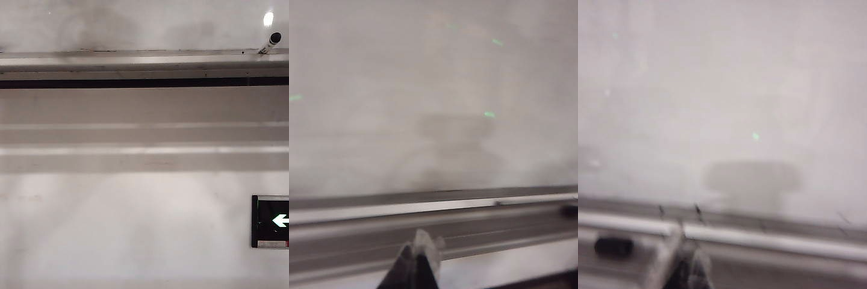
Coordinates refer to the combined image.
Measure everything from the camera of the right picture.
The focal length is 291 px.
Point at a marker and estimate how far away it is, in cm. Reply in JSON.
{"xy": [615, 246], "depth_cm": 28.6}
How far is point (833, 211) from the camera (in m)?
0.27
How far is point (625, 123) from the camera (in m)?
0.26
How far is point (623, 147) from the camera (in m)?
0.27
